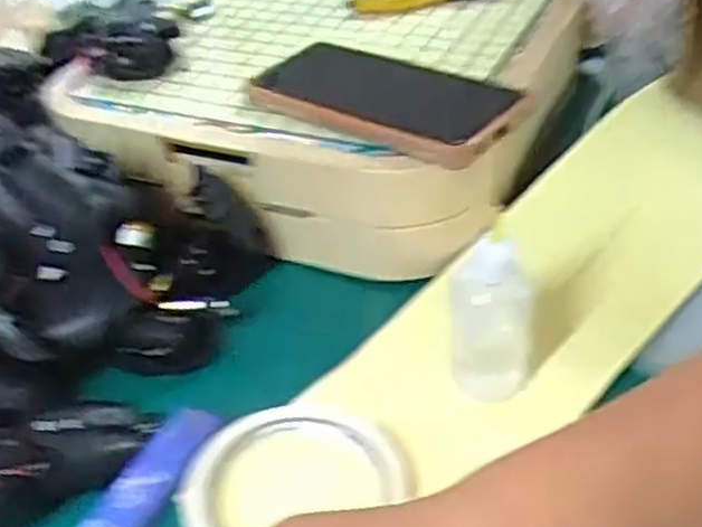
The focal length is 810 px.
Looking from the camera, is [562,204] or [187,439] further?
[562,204]

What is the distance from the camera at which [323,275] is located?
1.576 ft

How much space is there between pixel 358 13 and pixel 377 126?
0.616 feet

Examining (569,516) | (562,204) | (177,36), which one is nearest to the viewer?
(569,516)

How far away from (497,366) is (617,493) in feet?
0.399

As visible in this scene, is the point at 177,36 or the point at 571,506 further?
the point at 177,36

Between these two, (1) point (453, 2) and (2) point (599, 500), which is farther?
(1) point (453, 2)

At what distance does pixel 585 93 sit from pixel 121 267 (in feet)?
1.224

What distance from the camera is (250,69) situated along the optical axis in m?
0.548

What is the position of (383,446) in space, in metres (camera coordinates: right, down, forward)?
(0.015, 0.085, 0.375)

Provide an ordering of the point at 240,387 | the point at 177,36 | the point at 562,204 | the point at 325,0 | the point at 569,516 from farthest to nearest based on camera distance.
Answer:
1. the point at 325,0
2. the point at 177,36
3. the point at 562,204
4. the point at 240,387
5. the point at 569,516

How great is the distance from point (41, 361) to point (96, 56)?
0.802ft

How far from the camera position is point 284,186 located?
45.4 cm

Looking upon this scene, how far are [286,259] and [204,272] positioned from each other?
55 mm

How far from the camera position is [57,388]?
38.4 cm

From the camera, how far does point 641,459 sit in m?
0.282

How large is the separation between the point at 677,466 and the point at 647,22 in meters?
0.372

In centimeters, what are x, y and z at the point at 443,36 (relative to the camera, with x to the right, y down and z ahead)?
(6.2, -15.4, 55.6)

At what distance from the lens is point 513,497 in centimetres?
27.7

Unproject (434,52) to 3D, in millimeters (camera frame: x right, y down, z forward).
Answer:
(54, -138, 535)

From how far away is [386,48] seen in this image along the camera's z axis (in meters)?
0.558

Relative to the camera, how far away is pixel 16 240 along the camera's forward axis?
1.324 ft

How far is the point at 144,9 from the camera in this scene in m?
0.746
